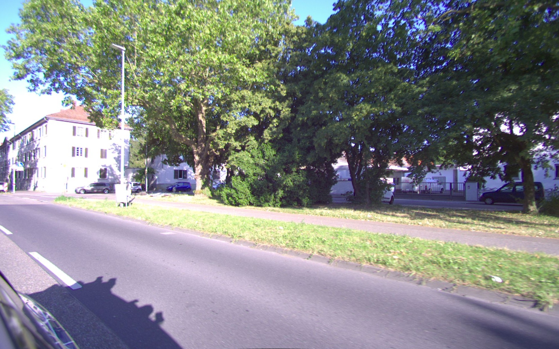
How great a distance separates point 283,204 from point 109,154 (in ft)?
125

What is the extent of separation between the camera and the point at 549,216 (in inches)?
463

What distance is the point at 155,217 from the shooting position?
11592 mm

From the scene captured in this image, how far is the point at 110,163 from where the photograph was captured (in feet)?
145

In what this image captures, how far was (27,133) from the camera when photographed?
48.9m

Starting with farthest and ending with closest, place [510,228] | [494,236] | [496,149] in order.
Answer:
1. [496,149]
2. [510,228]
3. [494,236]

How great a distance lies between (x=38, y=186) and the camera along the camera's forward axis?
42007 mm

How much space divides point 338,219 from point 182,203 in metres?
12.8

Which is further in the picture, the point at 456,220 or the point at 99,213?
the point at 99,213

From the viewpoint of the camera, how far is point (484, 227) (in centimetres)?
958

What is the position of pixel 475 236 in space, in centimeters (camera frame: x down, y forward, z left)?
(171, 821, -565)

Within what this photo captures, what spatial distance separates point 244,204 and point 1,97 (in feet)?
118

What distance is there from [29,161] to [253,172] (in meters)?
48.8

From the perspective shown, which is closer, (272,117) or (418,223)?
(418,223)

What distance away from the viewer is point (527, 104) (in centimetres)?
906

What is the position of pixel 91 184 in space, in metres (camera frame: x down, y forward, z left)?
(1.44, 38.54, 24.33)

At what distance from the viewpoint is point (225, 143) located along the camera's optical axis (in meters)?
17.4

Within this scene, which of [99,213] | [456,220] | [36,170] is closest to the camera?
[456,220]

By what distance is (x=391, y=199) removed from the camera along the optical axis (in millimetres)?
20512

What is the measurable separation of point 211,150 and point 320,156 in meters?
12.2

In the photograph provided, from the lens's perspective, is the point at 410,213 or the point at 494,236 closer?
the point at 494,236

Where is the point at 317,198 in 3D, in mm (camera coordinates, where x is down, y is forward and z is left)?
(1422, 16945, -2481)

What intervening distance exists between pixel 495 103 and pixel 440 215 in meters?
5.29
